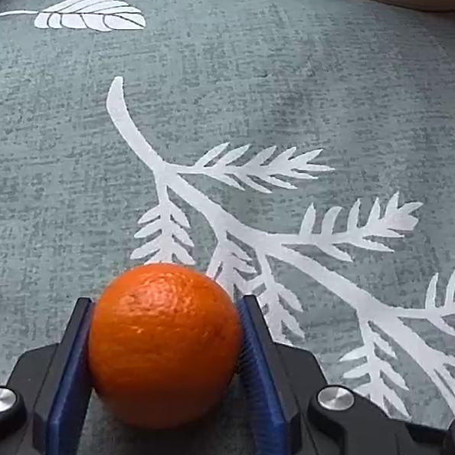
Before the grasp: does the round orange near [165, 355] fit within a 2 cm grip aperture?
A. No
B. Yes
A
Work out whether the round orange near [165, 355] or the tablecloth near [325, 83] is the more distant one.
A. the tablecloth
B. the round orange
A
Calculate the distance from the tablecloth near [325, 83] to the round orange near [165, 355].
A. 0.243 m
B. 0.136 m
B
